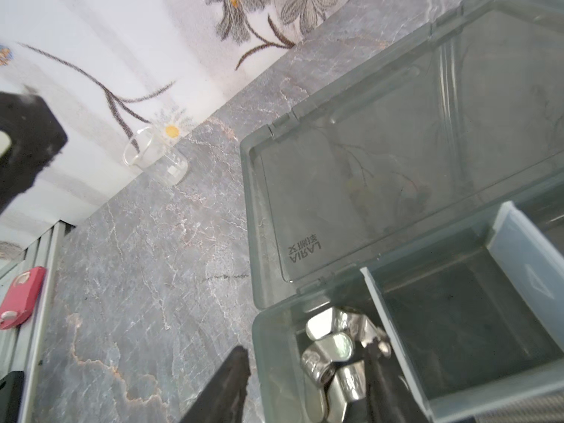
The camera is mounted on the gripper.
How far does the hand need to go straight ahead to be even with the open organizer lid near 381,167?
149 mm

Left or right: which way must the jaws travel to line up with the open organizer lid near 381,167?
right

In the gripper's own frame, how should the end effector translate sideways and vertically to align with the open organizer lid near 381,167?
68 mm to the right / 28 mm up

